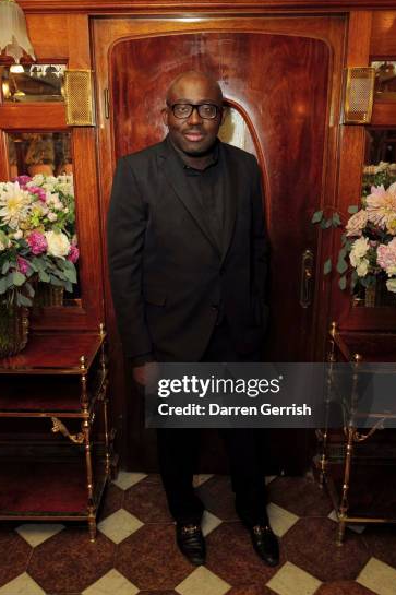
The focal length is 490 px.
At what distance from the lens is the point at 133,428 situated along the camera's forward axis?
7.88 ft

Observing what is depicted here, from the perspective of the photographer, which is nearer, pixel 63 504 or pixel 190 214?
pixel 190 214

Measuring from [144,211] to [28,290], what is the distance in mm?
555

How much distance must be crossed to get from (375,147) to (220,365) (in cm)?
112

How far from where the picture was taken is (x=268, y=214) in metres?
2.12

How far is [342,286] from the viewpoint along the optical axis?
203cm

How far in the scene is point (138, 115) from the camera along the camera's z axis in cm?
202

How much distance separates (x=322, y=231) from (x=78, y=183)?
1090 millimetres

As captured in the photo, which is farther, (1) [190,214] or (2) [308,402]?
(2) [308,402]

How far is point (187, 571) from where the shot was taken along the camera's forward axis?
1870 millimetres

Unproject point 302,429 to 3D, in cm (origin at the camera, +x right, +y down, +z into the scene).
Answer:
(51, 65, 240)

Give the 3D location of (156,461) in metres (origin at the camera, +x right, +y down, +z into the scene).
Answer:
(-0.21, 0.81, 2.44)

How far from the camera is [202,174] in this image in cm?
176

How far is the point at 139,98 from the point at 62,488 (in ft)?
5.60

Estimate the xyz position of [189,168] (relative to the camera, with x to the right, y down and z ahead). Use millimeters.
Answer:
(-32, -465, 1742)

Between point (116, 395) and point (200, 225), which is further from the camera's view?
point (116, 395)

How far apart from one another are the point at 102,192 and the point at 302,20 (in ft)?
3.54

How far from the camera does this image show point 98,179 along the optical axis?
2.09m

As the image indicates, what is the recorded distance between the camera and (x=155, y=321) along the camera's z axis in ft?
6.06

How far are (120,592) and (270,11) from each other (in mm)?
2263

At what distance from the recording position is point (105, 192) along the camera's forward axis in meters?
2.11
